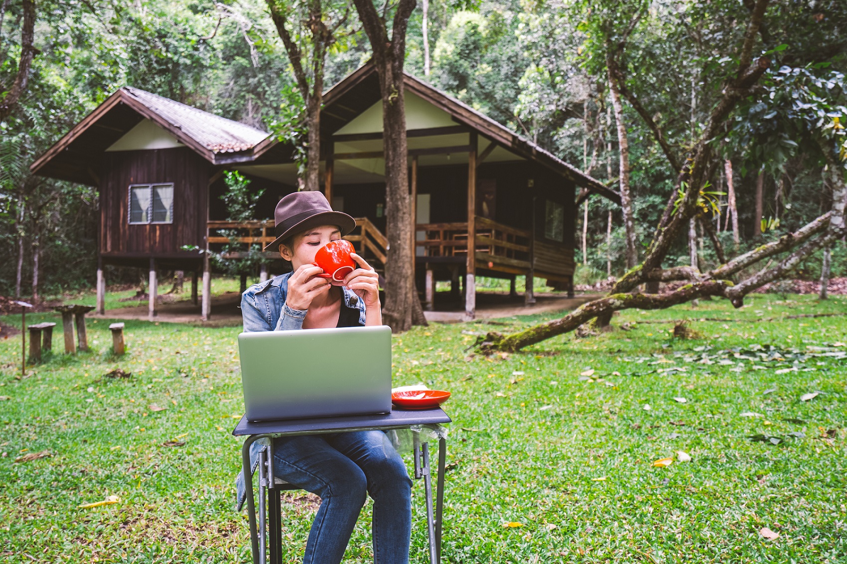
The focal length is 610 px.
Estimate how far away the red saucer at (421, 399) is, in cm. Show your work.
Edge pixels: (391, 399), (449, 397)
Actual span ≈ 20.6 cm
Span in pixels = √((449 - 391)² + (399 - 397)²) = 58 px
Depth = focal length × actual span / span in pixels = 610 × 20.6 / 58 = 216.7 cm
